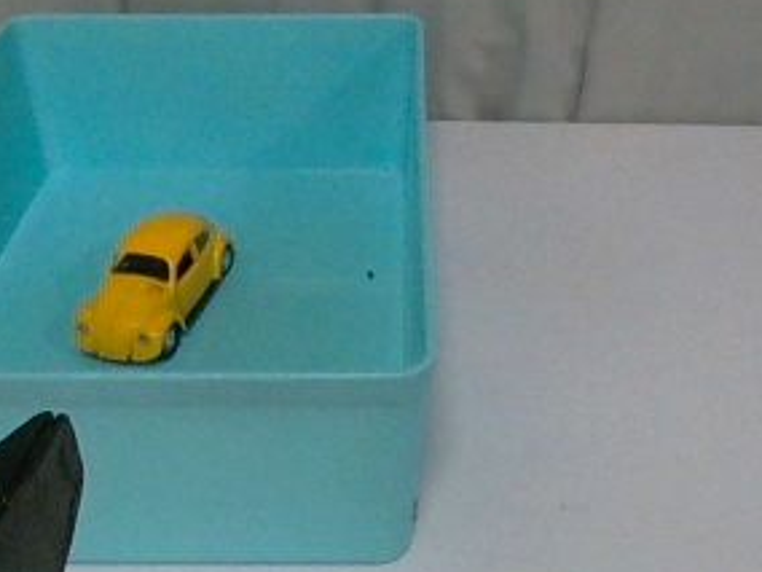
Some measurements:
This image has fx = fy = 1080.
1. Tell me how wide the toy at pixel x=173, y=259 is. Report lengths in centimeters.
4.8 centimeters
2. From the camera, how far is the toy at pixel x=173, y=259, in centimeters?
49.0 centimeters
